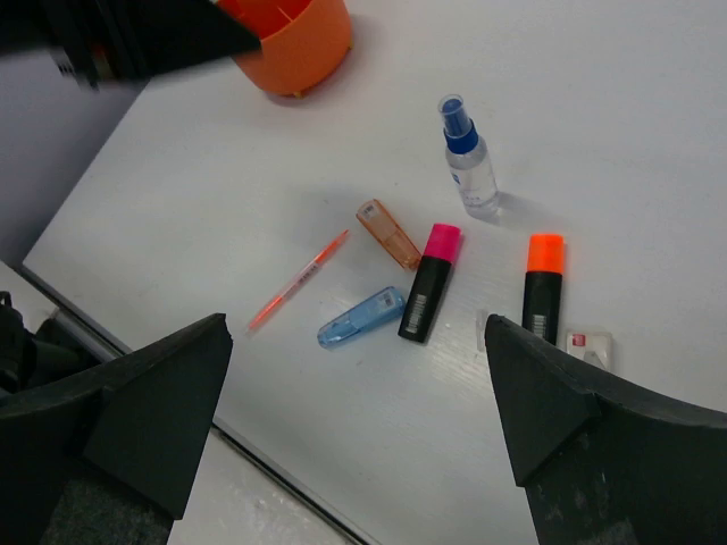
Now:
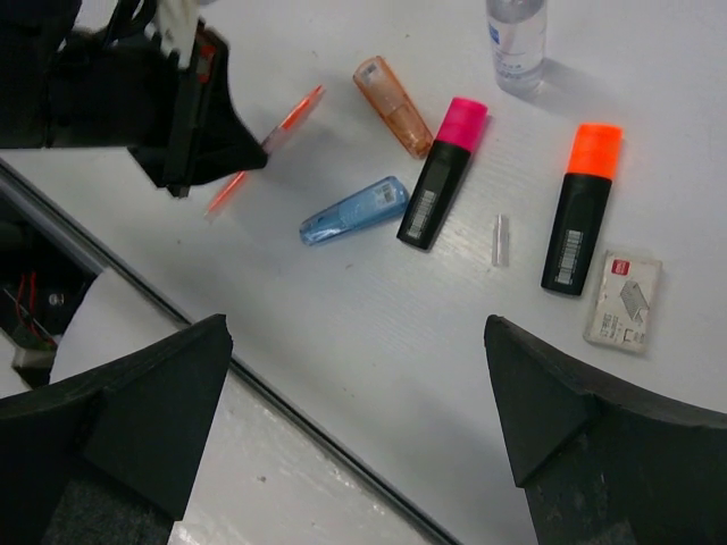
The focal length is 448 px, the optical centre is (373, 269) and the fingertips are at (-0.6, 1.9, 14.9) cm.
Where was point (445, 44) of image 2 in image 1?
[424, 188]
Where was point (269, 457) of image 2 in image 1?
out of view
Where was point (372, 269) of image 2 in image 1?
[378, 364]
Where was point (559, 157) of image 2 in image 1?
[520, 261]
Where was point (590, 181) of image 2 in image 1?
[545, 276]
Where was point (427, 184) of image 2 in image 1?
[419, 289]
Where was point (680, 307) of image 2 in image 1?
[634, 369]
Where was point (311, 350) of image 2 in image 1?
[330, 440]
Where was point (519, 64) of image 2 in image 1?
[478, 196]
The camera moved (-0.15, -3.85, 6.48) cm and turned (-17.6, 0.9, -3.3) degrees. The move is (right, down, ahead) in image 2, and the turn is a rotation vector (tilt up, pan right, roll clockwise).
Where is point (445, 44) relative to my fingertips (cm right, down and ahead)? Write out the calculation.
Match in image 1: (424, 188)
Lens distortion: small, but there's too little parallax to triangulate reliably
Estimated depth: about 32.3 cm
Right of the camera: about 5.3 cm
Down from the camera: about -16.4 cm
From the fingertips = (right, down, depth) - fingertips = (5.3, -16.4, 32.3) - (-0.6, 1.9, 14.9) = (5.9, -18.3, 17.4) cm
Is that point where the fingertips would close? no
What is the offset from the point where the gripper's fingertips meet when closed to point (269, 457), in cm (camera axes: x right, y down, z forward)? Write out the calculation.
Match in image 1: out of view, so can't triangulate
Estimated depth: about 32.9 cm
Right of the camera = (x - centre x) * depth / focal length = (269 - 373) * 32.9 / 448 = -7.6 cm
Down from the camera = (y - centre y) * depth / focal length = (457 - 269) * 32.9 / 448 = 13.8 cm
From the fingertips = (right, down, depth) - fingertips = (-7.6, 13.8, 32.9) - (-0.6, 1.9, 14.9) = (-7.0, 11.9, 18.0) cm
Is that point where the fingertips would close? no
